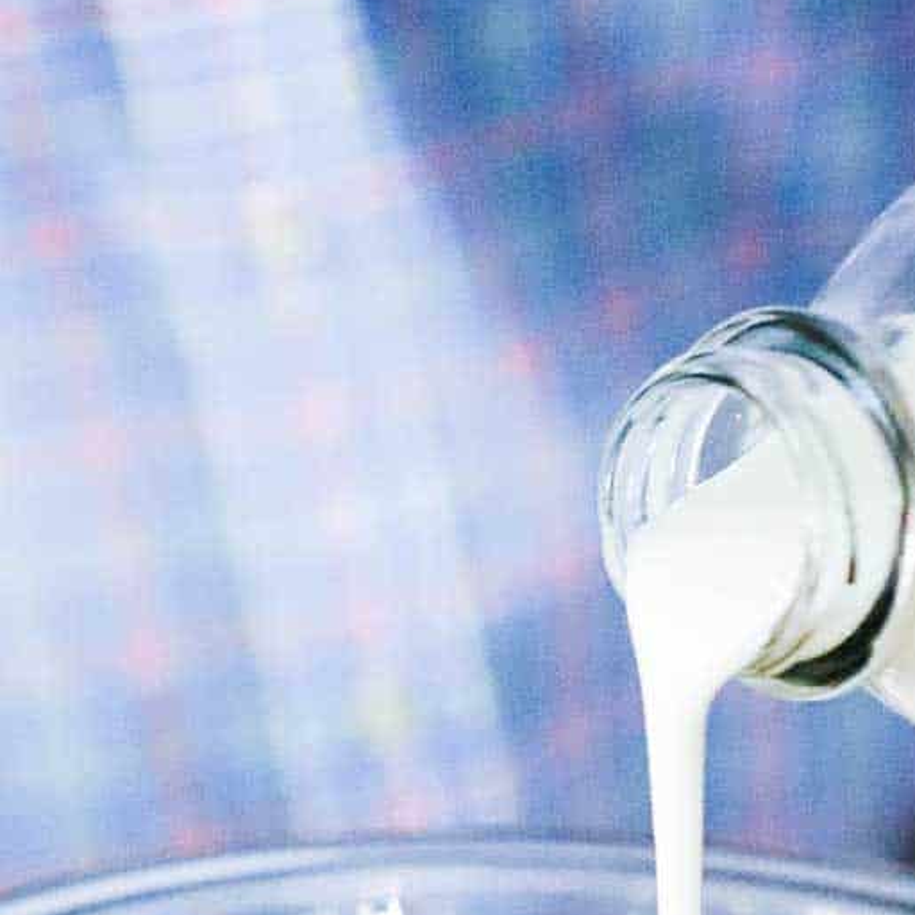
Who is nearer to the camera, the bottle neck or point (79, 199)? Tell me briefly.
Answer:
Closer: the bottle neck
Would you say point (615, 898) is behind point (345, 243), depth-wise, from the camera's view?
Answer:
no
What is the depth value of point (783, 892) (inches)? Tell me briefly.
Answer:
The depth is 25.3 inches.
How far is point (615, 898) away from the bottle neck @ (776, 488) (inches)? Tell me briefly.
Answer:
Looks like 4.7 inches.
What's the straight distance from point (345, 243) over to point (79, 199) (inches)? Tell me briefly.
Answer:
Around 2.0 inches, point to point.
